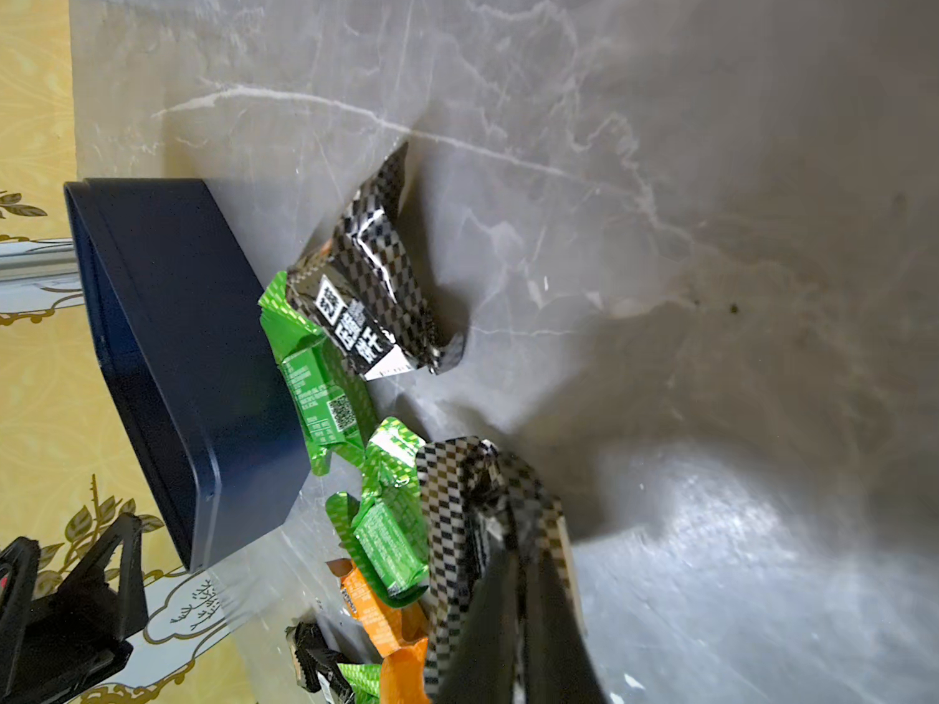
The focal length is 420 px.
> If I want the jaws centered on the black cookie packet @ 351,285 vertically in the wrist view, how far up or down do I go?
4.3 centimeters up
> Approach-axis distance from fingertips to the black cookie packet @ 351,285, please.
5.6 centimeters
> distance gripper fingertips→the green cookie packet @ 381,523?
10.6 centimeters
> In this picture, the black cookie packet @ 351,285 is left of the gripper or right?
left
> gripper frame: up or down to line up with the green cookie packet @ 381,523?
down
